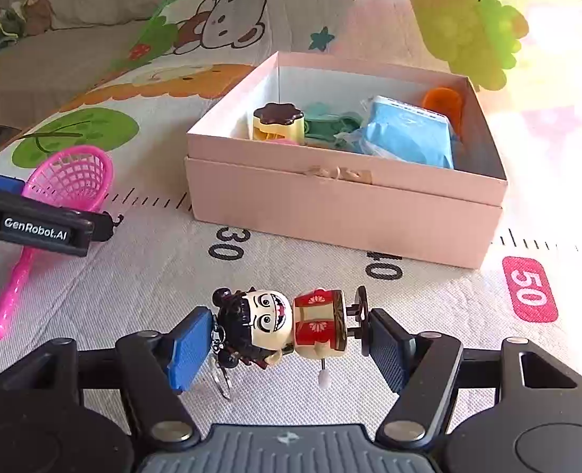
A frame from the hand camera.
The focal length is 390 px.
(1) closest to cam between the spot at pixel [353, 92] and the pudding toy? Use a full sentence. Write 'unknown' for anything that's not in the picture.
Solution: Of the spot at pixel [353, 92] and the pudding toy, the one in front from the camera's view is the pudding toy.
(2) camera to the open pink box at [336, 208] distance pls
Answer in m. No need to be exact. Use a full sentence. Write 'unknown' for anything that's not in the picture.
Solution: Seen from the camera, the open pink box at [336, 208] lies at a depth of 0.23 metres.
(3) Of the blue packet and the spot at pixel [521, 91], which has the smaller depth? Use a full sentence. Write 'unknown' for anything that's not in the picture.
Solution: Of the two, the blue packet and the spot at pixel [521, 91], the one nearest the camera is the blue packet.
